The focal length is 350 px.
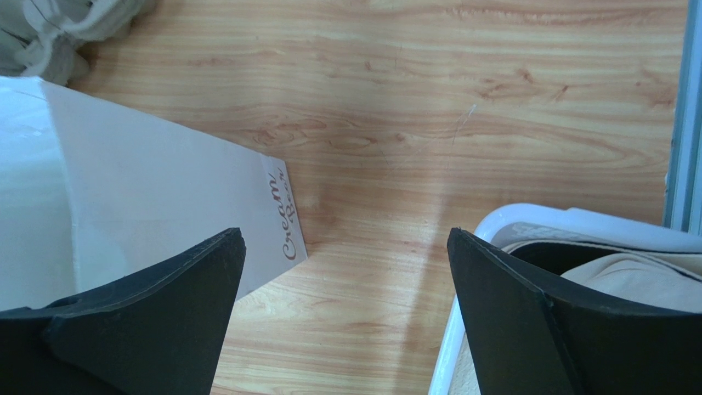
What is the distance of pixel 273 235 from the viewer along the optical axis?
30.7cm

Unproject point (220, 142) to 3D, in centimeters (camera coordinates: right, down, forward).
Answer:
(-9.0, -3.8, 25.2)

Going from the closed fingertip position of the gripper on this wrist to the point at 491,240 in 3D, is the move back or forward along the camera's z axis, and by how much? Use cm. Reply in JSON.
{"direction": "forward", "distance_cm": 11.8}

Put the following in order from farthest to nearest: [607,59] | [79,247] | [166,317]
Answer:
[607,59] → [79,247] → [166,317]

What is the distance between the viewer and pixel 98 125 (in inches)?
5.69

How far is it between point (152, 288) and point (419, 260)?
32.1 cm

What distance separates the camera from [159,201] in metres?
0.172

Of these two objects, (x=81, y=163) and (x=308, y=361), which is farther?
(x=308, y=361)

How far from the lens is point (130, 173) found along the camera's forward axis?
0.514ft

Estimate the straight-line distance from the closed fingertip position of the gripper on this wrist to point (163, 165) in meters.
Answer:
0.105

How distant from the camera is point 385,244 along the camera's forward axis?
381 mm

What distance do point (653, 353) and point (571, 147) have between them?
14.16 inches

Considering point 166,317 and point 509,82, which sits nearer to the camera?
point 166,317

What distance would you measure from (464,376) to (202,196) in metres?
0.239

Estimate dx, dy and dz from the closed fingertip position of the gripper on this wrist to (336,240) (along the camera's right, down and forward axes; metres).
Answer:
(-0.010, 0.031, 0.238)

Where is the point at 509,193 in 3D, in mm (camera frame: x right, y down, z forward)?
(167, -2, 363)

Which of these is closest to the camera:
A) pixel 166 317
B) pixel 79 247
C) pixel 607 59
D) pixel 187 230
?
pixel 166 317

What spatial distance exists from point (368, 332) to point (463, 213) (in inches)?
6.46

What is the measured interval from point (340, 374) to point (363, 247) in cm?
14.5

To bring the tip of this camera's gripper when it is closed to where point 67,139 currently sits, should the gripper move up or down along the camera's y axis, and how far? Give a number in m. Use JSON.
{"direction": "up", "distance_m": 0.038}

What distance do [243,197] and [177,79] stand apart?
22.7 centimetres

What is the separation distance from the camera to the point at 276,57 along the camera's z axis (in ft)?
1.280

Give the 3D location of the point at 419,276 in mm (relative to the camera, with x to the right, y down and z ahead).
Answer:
(78, 85, 377)

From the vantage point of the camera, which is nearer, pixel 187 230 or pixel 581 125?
pixel 187 230

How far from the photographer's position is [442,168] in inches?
14.59

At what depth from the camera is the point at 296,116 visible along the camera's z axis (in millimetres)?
389

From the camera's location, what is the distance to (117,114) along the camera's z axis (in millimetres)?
156
